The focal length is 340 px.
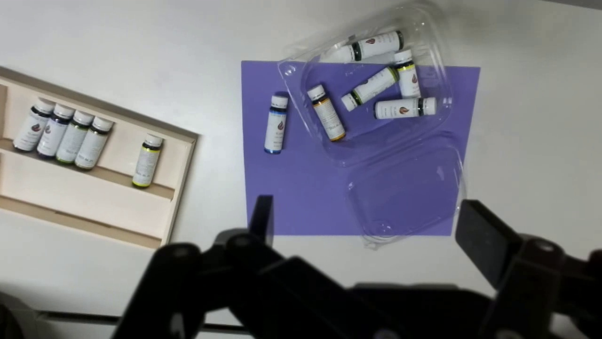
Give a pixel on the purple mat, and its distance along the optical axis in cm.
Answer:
(301, 202), 52.6 cm

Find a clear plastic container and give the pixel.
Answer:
[357, 146]

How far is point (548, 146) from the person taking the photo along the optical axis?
52.2 centimetres

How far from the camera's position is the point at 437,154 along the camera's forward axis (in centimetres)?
50.9

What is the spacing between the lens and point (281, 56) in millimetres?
459

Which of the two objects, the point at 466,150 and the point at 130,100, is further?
the point at 466,150

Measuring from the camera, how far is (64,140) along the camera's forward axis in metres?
0.46

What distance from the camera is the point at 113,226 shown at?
52.3cm

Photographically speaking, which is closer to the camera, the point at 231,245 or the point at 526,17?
the point at 231,245

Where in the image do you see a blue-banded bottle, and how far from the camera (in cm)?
(275,124), 46.4 cm

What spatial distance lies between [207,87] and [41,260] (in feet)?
1.25

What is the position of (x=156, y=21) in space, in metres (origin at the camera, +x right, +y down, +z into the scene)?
(-0.186, -0.190, 0.438)

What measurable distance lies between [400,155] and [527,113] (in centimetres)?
19.4

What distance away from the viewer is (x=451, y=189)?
1.738 ft

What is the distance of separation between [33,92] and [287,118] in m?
0.32

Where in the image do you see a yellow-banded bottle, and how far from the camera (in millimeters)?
(146, 162), 471 millimeters

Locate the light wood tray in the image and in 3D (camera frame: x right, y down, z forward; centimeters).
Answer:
(94,202), at (-30.7, 4.6, 50.9)

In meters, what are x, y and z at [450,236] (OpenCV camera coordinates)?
(0.240, 0.105, 0.561)

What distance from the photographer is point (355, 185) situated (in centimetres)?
51.8

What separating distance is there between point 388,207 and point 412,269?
0.13m

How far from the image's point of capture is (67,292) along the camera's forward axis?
1.826 ft

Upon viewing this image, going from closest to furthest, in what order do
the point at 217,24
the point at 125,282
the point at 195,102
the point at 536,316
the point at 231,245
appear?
1. the point at 536,316
2. the point at 231,245
3. the point at 217,24
4. the point at 195,102
5. the point at 125,282
